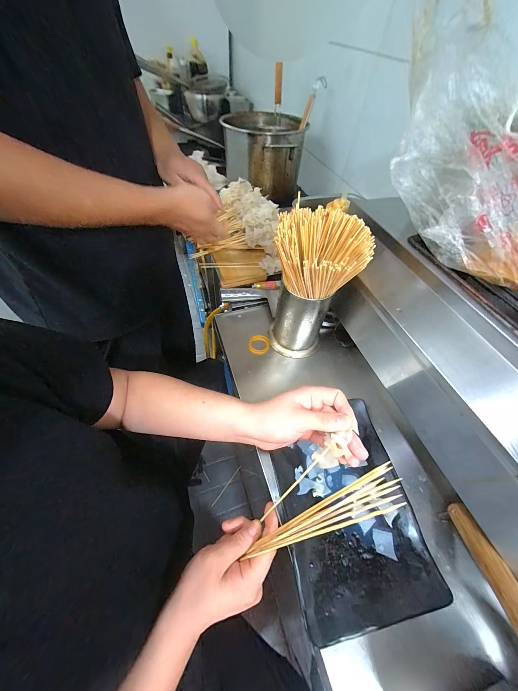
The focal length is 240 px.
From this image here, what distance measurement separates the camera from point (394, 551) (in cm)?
33.0

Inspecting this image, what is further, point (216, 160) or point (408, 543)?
point (216, 160)

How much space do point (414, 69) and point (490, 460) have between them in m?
0.555

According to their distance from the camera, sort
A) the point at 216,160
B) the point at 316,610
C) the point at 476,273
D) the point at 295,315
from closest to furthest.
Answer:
the point at 316,610 → the point at 476,273 → the point at 295,315 → the point at 216,160

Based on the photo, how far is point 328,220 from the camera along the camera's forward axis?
373mm

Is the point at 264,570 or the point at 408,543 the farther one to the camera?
the point at 408,543

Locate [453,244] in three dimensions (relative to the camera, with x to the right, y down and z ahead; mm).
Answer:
(259, -135, 324)

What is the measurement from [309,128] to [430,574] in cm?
115.6

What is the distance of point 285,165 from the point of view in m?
0.840

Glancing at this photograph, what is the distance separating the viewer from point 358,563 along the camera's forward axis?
32.3 cm

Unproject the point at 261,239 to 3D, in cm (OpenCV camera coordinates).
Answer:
(0.7, -28.6, 65.8)

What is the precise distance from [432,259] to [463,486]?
1.224 feet

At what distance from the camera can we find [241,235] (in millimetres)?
664

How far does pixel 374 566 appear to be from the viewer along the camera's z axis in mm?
321

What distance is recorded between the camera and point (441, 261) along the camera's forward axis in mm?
350

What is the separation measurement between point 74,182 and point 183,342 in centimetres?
56.5

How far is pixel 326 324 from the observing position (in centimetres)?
56.3

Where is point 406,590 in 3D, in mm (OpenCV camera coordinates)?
(184, 306, 305)

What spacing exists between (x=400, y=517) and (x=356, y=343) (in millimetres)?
303

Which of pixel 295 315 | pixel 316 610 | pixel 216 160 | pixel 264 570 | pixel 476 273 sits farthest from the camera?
pixel 216 160

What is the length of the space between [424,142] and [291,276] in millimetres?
257

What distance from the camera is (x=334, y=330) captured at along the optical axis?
1.856 ft

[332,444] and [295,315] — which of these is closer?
[332,444]
